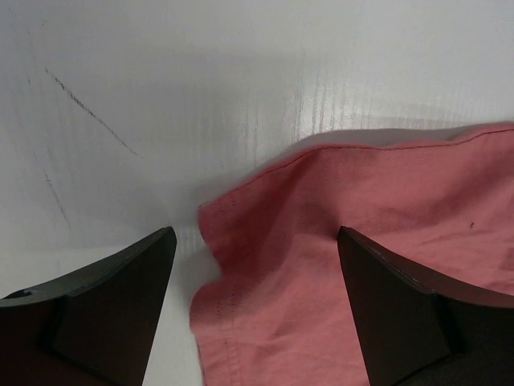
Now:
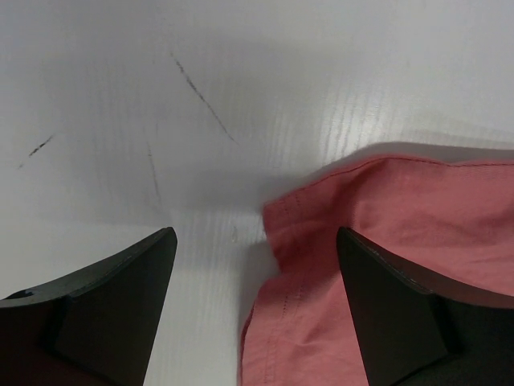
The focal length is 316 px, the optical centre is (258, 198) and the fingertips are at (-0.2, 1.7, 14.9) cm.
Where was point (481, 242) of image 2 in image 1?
[424, 224]
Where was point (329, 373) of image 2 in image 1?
[297, 370]
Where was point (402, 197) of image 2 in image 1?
[340, 187]
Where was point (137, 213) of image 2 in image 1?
[47, 239]
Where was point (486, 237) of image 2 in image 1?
[428, 218]
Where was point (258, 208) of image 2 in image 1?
[190, 213]
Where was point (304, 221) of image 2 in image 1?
[242, 221]
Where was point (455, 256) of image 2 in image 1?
[402, 240]
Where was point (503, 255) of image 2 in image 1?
[446, 233]
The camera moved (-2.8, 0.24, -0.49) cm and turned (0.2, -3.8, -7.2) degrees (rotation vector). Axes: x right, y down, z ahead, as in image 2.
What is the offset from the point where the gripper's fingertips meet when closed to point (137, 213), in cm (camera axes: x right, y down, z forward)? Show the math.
Match in image 1: (47, 239)
Lens distortion: small
Corrected for the turn = (47, 239) rotated by (-0.2, 3.8, 7.2) degrees = (73, 214)
Disparity in x = 73 - 137 = -64 px
Pixels from centre = 73 - 258 = -185 px
Depth = (focal length * move right - pixels from centre * move ahead) / disparity = (316 * (-2.8) - (-185) * (-0.49)) / (-64) = (-884.8 - 90.65) / (-64) = -975.45 / (-64) = 15.2 cm
Right of the camera = (x - centre x) * depth / focal length = (137 - 258) * 15.2 / 316 = -5.8 cm
Down from the camera = (y - centre y) * depth / focal length = (213 - 198) * 15.2 / 316 = 0.7 cm
Offset = (right, down, depth) - fingertips = (-5.8, 0.7, 15.2) - (-0.2, 1.7, 14.9) = (-5.6, -1.0, 0.3) cm
Is that point where the fingertips would close? no
